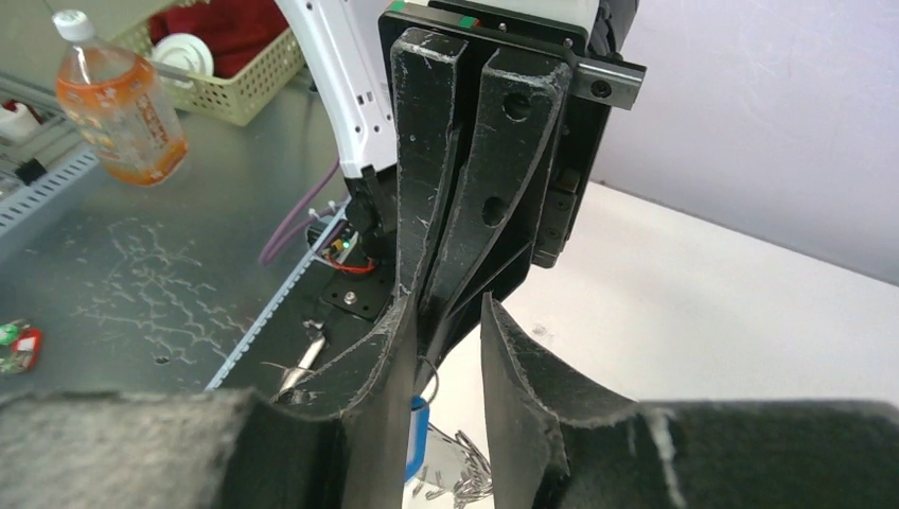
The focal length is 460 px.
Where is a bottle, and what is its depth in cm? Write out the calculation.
Pixel: (110, 94)
Endpoints: (74, 122), (151, 67)
Size in pixels = sqrt((151 - 74)^2 + (122 - 67)^2) = 95 px
Real size ≈ 10.3 cm
Depth = focal length * real size / size in pixels = 460 * 10.3 / 95 = 49.9 cm
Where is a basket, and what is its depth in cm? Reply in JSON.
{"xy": [229, 100], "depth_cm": 64.5}
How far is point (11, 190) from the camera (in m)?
0.57
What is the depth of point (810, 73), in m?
0.53
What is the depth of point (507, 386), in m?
0.09
